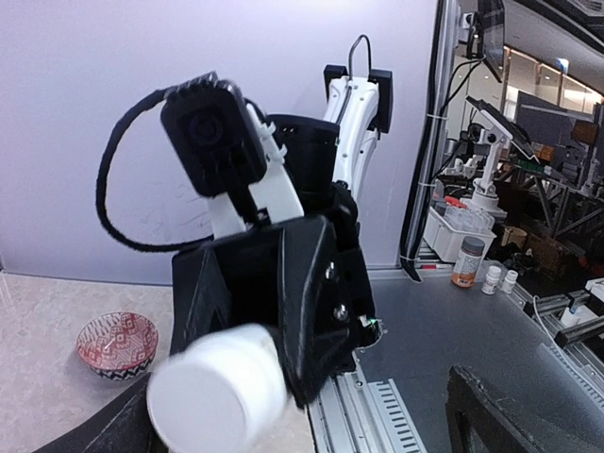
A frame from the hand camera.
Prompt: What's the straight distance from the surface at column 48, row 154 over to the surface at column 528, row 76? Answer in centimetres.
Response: 490.6 centimetres.

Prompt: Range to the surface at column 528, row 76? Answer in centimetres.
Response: 342.0 centimetres.

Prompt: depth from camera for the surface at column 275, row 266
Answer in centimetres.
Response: 15.7 centimetres.

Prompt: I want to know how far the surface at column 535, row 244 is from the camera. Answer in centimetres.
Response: 272.4 centimetres.

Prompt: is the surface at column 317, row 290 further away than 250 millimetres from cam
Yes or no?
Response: No.

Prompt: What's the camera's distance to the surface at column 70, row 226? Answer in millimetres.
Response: 606 millimetres.

